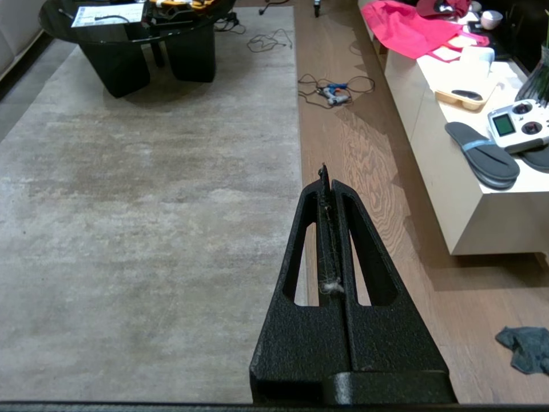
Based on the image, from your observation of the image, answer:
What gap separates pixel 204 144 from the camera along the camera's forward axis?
1.75m

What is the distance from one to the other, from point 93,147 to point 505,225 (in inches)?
67.53

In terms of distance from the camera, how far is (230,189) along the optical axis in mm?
1551

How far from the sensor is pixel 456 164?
3.586ft

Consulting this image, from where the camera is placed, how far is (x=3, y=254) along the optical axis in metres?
1.39

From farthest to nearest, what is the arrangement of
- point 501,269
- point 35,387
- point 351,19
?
1. point 351,19
2. point 501,269
3. point 35,387

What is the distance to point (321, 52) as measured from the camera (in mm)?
2295

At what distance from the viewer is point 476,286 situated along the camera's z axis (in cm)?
119.6

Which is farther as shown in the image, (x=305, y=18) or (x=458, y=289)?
(x=305, y=18)

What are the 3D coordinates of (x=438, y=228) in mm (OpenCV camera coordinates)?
(625, 86, 1366)

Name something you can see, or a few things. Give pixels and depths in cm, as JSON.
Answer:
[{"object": "cloth", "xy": [529, 348], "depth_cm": 100.3}]

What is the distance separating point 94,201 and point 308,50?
5.093ft

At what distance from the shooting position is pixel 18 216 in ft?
4.94

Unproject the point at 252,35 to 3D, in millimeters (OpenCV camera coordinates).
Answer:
(-143, -1125, 2460)

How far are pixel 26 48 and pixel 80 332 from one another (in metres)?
1.82

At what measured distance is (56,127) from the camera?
1888 mm

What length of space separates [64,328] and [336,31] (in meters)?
2.31

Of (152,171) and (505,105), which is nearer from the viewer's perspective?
(505,105)
